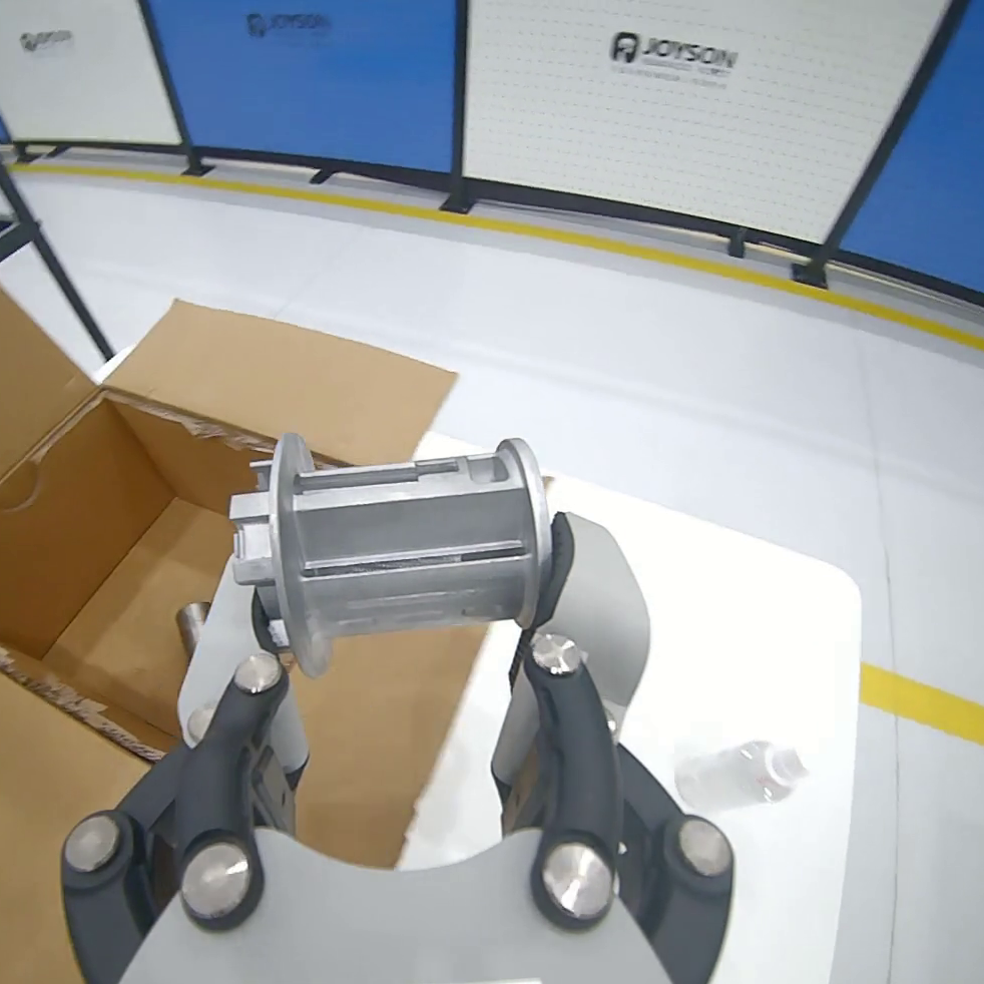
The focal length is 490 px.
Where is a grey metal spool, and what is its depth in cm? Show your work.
Location: (405, 548)
Edges: (233, 556), (550, 556)
Size in the image = 550 - 233 = 317 px
Real size ≈ 6.6 cm
Depth = focal length × real size / size in the image = 490 × 6.6 / 317 = 10.2 cm
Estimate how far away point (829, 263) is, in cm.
183.8
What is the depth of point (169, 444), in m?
0.462
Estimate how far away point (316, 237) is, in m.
2.062
